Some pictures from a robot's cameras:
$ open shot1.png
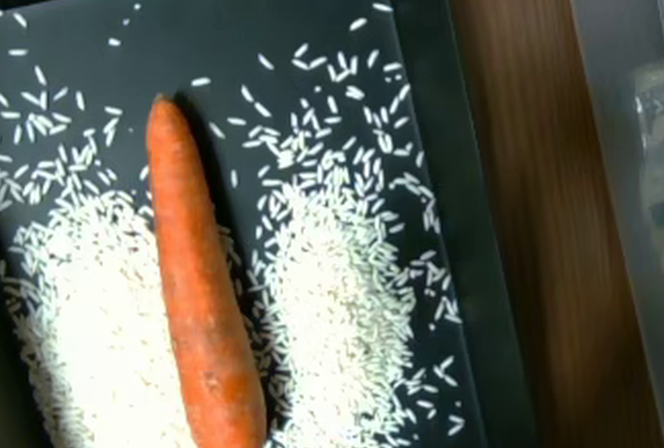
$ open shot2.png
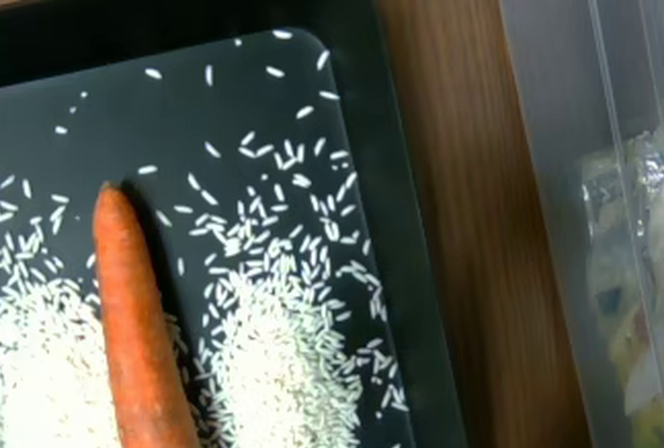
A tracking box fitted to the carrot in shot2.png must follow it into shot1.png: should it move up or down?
up
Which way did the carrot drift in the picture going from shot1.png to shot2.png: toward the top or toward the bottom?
toward the bottom
